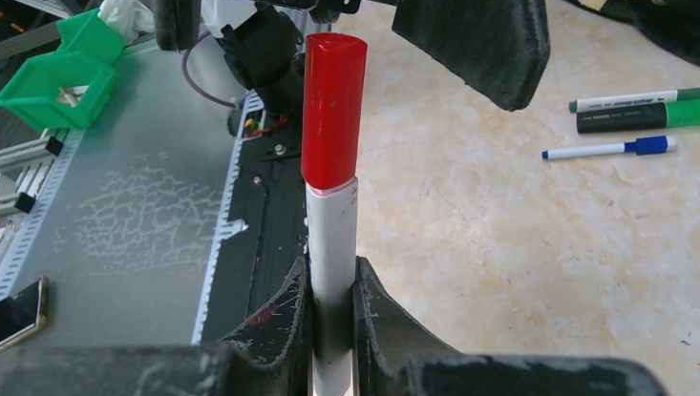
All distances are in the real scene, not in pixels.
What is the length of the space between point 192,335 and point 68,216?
13.64 inches

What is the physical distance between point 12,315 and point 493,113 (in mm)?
662

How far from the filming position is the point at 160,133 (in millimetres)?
664

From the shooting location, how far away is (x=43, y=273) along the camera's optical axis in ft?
1.904

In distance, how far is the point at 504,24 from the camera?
0.084 metres

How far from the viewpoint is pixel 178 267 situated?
1.644ft

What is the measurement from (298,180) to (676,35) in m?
0.437

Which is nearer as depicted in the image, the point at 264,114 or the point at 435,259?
the point at 435,259

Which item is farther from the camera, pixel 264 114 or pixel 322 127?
pixel 264 114

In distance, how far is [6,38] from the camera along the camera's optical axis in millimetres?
2801

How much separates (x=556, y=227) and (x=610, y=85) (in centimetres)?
18.1

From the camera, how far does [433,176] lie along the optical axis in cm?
45.4

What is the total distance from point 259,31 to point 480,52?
0.423 metres

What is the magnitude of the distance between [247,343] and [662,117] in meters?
0.453

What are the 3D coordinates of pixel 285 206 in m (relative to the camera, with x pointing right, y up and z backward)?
(-0.078, -0.011, -0.497)

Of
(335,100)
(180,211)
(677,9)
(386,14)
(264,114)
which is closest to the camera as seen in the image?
(335,100)

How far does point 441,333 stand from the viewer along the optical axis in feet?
1.193

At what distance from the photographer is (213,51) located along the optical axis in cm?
74.3

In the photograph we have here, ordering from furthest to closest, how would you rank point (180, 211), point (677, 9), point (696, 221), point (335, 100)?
point (180, 211), point (677, 9), point (696, 221), point (335, 100)

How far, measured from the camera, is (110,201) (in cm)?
61.4

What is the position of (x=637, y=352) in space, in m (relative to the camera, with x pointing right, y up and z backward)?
(0.218, -0.118, -0.307)

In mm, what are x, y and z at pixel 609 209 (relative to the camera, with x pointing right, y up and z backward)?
(235, -10, -371)

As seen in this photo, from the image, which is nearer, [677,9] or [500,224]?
[500,224]
